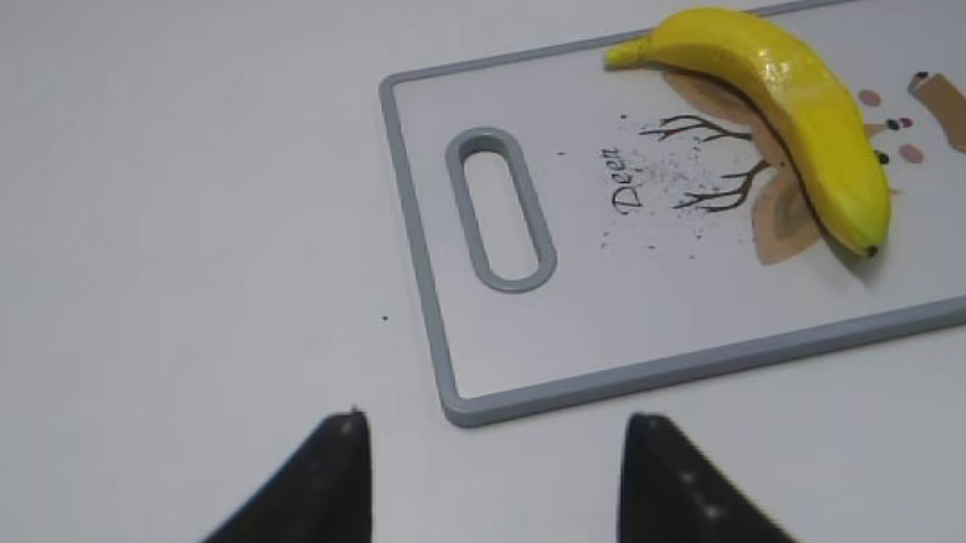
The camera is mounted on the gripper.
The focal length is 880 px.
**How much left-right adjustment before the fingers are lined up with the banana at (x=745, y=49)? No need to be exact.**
right 13 cm

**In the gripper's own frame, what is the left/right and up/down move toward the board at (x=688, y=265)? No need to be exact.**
right 9 cm, down 8 cm

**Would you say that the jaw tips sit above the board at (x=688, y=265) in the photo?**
no

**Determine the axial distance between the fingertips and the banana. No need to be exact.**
roughly 37 cm

